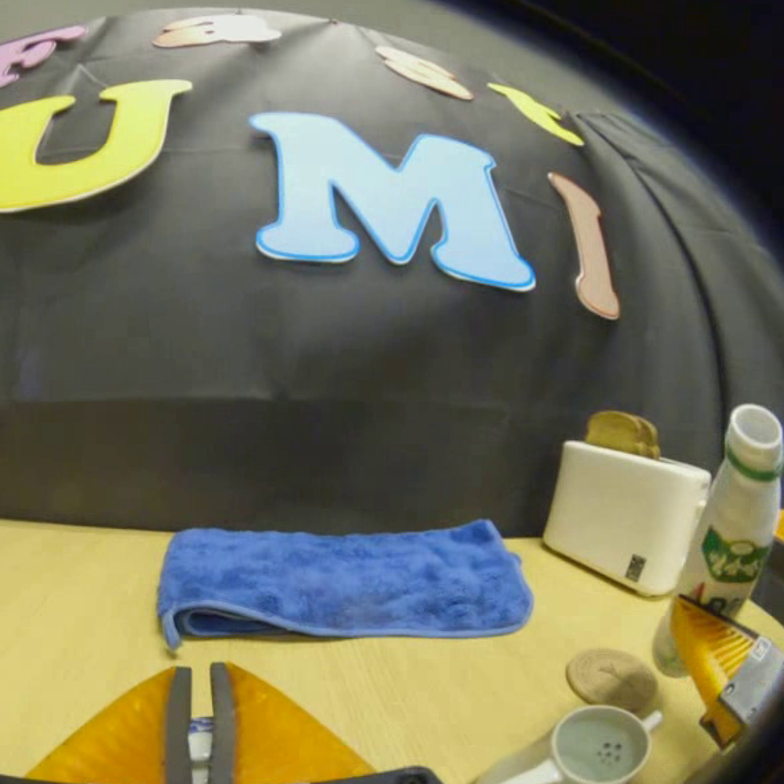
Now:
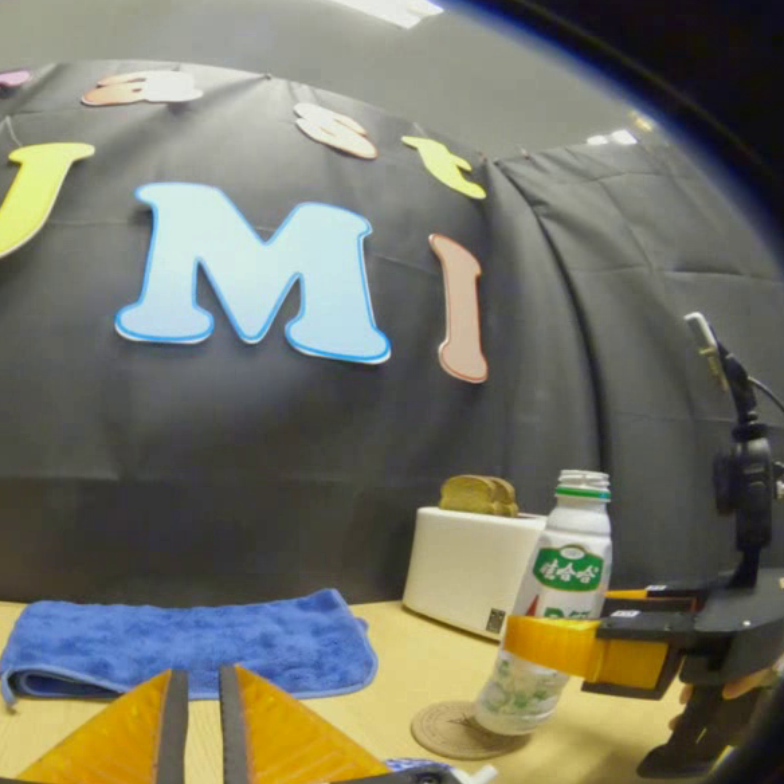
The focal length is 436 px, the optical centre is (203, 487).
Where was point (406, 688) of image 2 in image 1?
[558, 631]
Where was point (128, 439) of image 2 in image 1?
[282, 360]
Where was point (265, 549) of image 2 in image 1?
[420, 477]
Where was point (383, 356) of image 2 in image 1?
[528, 284]
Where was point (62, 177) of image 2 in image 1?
[166, 109]
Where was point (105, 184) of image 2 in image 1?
[211, 116]
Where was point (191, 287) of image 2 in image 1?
[329, 209]
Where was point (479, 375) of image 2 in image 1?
[613, 312]
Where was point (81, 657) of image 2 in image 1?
[246, 590]
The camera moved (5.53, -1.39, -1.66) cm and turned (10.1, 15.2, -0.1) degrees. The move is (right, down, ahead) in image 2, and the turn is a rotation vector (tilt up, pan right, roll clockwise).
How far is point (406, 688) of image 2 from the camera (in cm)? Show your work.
In image 1: (558, 631)
Lens distortion: too large to triangulate
Depth: about 35.4 cm
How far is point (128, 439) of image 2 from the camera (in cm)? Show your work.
In image 1: (282, 360)
Lens distortion: too large to triangulate
Depth: about 56.2 cm
